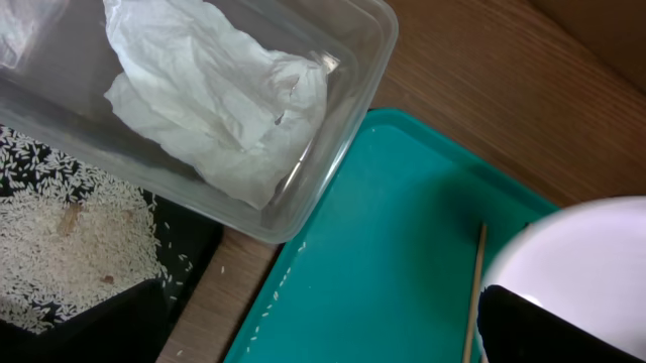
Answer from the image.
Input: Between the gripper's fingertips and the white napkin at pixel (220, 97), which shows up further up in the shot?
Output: The white napkin at pixel (220, 97)
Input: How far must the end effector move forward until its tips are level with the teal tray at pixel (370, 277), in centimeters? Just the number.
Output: 19.5
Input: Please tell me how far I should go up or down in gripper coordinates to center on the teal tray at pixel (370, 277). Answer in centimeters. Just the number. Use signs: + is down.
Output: 16.9
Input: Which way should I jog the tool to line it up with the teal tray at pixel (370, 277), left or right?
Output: right
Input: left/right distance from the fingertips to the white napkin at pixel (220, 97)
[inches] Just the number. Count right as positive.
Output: -3.1
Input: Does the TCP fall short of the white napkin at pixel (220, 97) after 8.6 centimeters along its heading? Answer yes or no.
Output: Yes
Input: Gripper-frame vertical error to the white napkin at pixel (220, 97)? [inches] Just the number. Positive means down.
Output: -0.8
